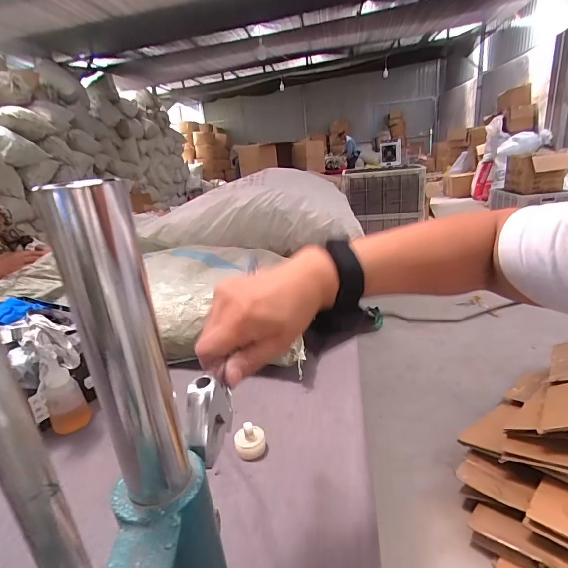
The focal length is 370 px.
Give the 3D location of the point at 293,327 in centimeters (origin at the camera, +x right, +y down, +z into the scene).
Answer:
(0.8, 3.4, 28.7)

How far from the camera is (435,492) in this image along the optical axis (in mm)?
1172

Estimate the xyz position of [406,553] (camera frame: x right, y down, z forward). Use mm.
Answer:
(339, 748, 1017)

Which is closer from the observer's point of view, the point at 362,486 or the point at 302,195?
the point at 362,486

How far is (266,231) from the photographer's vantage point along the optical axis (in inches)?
47.58

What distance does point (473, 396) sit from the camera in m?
1.573

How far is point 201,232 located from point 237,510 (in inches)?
35.30

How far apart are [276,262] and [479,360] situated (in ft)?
3.819

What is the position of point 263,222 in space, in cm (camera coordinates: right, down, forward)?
(-6.7, -19.9, 118.0)

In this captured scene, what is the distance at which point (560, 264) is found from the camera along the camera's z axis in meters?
0.275

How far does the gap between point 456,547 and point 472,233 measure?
1.067m

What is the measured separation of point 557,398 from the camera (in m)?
1.220

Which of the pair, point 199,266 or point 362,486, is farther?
point 199,266

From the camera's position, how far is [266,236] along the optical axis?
48.07 inches

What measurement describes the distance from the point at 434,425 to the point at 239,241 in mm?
1065

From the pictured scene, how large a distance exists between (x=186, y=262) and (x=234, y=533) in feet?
2.060

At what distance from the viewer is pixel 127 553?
0.480 ft

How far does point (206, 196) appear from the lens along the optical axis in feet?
3.914

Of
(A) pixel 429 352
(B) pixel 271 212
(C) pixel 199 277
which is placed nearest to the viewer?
(C) pixel 199 277

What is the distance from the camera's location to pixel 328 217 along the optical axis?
1.163m

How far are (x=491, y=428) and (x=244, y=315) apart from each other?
49.36 inches

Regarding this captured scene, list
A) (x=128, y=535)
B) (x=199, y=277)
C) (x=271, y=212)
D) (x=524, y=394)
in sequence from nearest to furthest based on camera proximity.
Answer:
(x=128, y=535) < (x=199, y=277) < (x=271, y=212) < (x=524, y=394)

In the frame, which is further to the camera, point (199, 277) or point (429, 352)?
point (429, 352)
